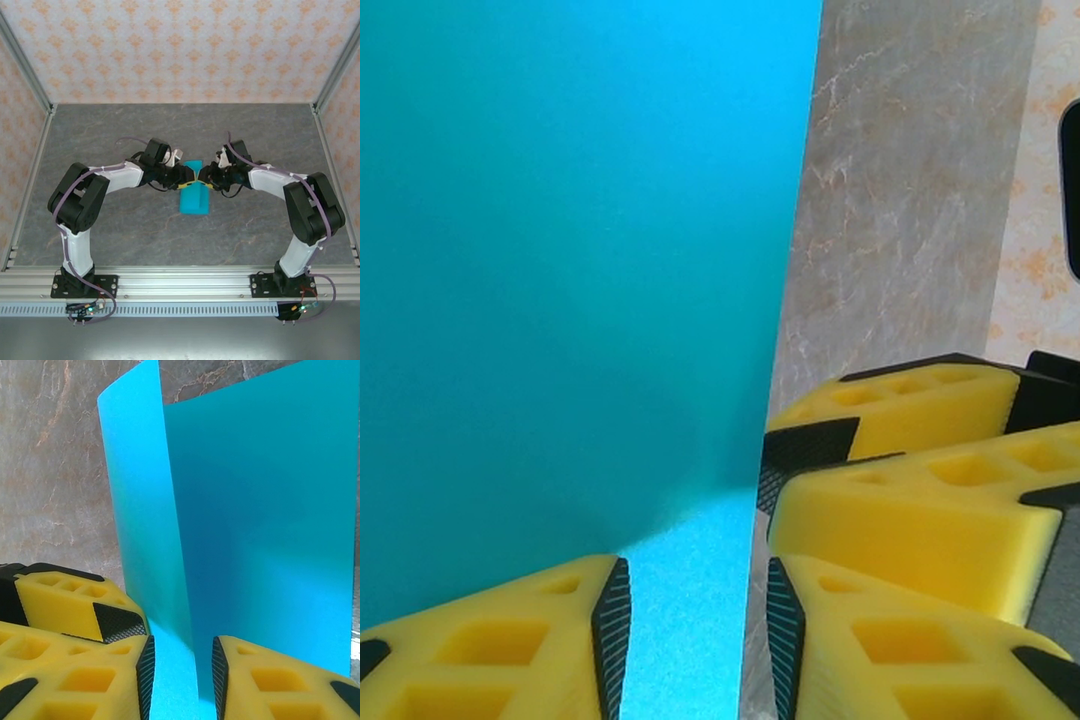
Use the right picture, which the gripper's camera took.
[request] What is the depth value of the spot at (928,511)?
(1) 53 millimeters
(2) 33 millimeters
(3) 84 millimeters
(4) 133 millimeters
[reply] 3
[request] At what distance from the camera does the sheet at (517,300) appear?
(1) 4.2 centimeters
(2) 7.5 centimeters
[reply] 2
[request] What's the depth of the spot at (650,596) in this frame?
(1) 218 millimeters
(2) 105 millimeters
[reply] 2
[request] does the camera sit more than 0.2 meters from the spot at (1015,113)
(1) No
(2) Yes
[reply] 2
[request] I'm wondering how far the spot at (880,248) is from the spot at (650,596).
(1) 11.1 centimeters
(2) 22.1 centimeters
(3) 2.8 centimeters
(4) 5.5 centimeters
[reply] 2
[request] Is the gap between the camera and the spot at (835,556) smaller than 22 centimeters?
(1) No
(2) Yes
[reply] 2
